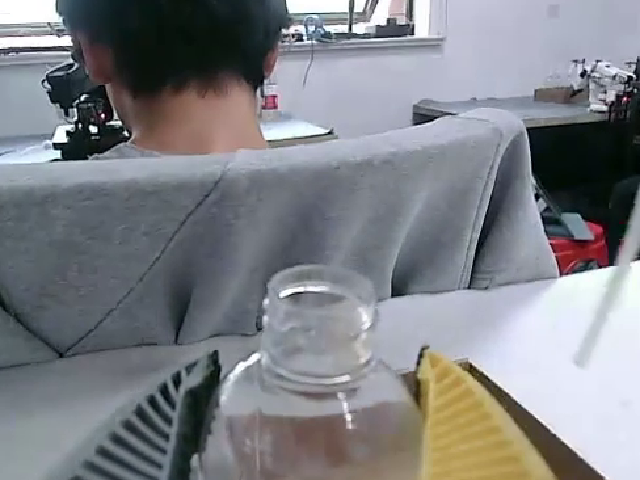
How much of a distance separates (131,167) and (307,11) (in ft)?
6.97

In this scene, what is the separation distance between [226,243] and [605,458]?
10.34 inches

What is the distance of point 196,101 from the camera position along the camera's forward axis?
0.49 meters

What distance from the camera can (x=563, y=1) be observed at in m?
2.44

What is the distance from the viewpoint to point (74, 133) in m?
0.98

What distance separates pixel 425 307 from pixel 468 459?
0.47 meters

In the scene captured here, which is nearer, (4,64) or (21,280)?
(21,280)

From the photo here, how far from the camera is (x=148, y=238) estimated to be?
1.182 feet

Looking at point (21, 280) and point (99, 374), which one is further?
point (99, 374)

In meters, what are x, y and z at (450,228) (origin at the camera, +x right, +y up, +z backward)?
(0.109, 0.009, -0.503)

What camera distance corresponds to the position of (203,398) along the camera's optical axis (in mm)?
110

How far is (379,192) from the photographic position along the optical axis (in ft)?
1.36

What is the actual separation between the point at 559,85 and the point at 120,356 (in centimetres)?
243.6

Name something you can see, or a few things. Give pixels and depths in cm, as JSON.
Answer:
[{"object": "bottle", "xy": [316, 436], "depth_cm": 10.6}]

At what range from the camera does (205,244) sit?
37.9cm

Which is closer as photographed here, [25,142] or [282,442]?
[282,442]

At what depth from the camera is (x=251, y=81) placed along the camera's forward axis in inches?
20.82

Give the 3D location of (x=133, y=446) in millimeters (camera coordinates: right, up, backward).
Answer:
(-29, -32, -90)
